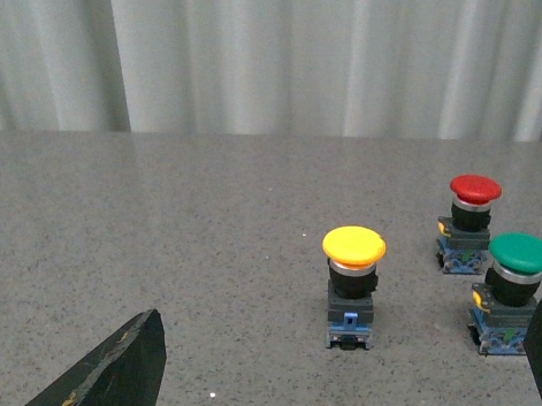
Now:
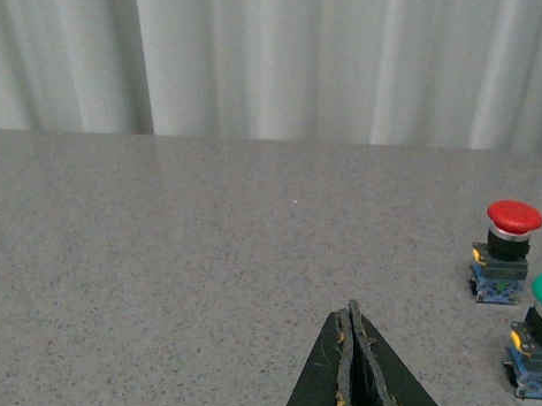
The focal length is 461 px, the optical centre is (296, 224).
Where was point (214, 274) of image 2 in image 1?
[191, 255]
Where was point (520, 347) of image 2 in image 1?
[481, 305]
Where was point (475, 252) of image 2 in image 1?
[441, 225]
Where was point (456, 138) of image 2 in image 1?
[426, 129]
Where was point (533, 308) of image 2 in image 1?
[491, 268]
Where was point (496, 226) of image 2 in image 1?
[458, 197]
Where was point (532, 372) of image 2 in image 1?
[492, 328]
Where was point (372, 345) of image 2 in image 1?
on the gripper
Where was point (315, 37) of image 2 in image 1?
[287, 33]
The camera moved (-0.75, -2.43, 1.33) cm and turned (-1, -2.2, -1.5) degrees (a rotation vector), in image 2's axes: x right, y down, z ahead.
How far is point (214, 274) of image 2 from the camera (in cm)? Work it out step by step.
In image 1: (191, 255)
Lens distortion: small
Corrected for the turn = (191, 255) rotated by (1, 2.2, 1.5) degrees = (209, 244)
Disparity in y = 244 - 274 = -30 px
Pixels from centre = 244 - 224 = 20 px
Depth = (focal length * move down - pixels from centre * move ahead) / disparity = (461 * (-2.43) - 20 * 1.33) / (-30) = (-1120.23 - 26.6) / (-30) = -1146.83 / (-30) = 38.2 cm
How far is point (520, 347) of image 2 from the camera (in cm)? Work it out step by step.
In image 1: (481, 305)
Lens distortion: small
Corrected for the turn = (481, 305) rotated by (1, 2.2, 1.5) degrees = (499, 303)
Disparity in y = 303 - 347 = -44 px
Pixels from centre = 303 - 224 = 79 px
Depth = (focal length * move down - pixels from centre * move ahead) / disparity = (461 * (-2.43) - 79 * 1.33) / (-44) = (-1120.23 - 105.07) / (-44) = -1225.3 / (-44) = 27.8 cm
